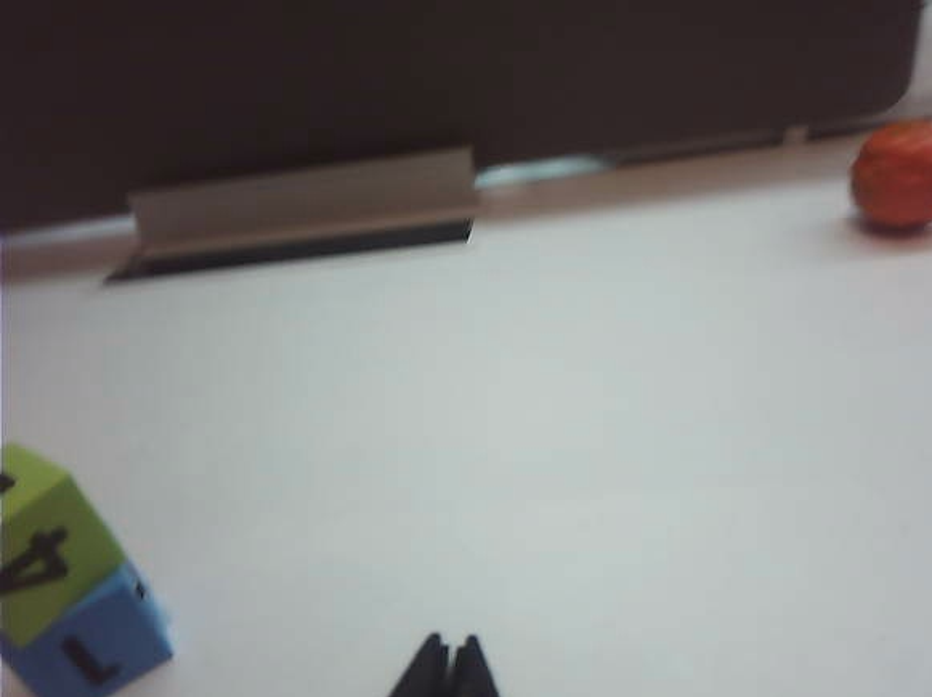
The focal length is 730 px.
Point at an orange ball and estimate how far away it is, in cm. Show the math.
Pixel: (910, 164)
Edges: (907, 122), (907, 226)
Size in pixels = 226 - 122 = 104 px
Actual size ≈ 7.3 cm
Depth = focal length × actual size / size in pixels = 730 × 7.3 / 104 = 51.2 cm
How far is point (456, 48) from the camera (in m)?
0.68
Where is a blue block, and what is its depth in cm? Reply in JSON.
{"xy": [108, 640], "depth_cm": 31.3}
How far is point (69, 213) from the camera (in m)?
0.81
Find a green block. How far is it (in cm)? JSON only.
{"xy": [58, 548], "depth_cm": 29.3}
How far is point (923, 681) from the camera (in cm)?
27.1
